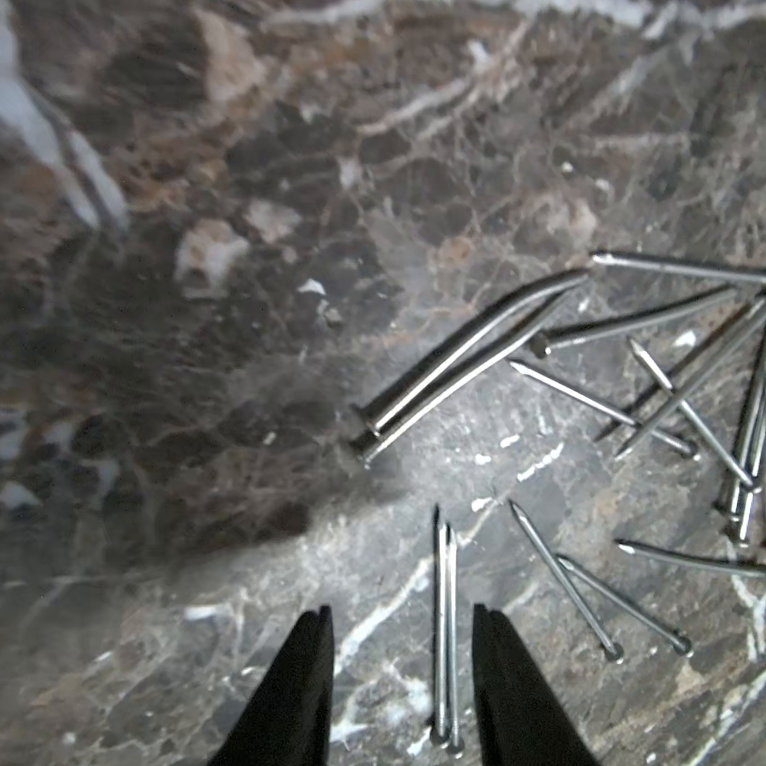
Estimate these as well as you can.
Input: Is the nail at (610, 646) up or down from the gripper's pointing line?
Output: Down.
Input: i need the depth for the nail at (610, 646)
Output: 15.4 centimeters.
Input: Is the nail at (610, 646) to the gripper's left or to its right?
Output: Right.
